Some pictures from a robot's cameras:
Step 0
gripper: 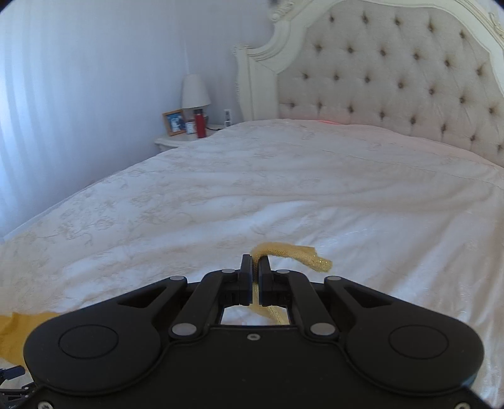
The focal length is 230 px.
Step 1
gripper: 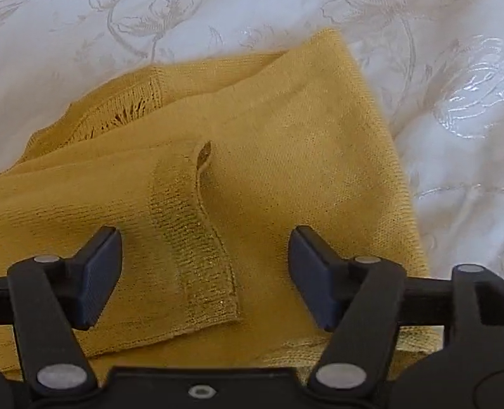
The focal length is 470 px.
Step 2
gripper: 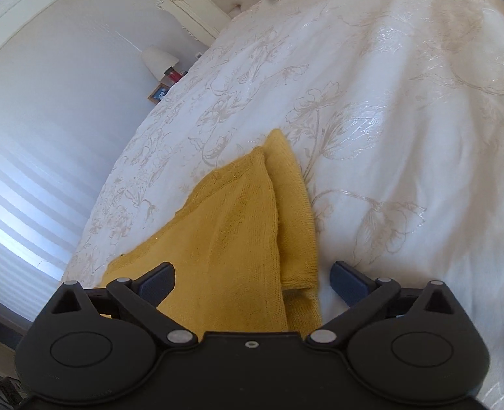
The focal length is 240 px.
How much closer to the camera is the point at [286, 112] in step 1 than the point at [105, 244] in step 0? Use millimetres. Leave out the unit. 280
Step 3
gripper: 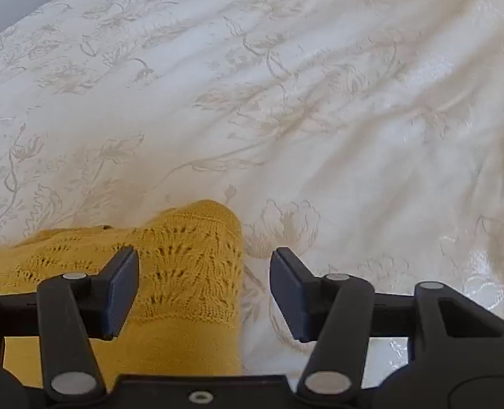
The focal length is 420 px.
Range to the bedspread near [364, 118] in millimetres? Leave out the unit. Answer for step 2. 162
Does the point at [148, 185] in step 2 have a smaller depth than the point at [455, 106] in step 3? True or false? false
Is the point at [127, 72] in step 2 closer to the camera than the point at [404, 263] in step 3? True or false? false
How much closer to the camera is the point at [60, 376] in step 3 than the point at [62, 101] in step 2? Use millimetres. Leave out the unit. 1048
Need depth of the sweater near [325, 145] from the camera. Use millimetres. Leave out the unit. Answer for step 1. 171
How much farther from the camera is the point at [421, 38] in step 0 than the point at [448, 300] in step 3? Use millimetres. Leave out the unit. 528
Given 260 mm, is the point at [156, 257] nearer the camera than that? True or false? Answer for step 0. false
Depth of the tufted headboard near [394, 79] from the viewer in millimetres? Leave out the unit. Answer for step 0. 792
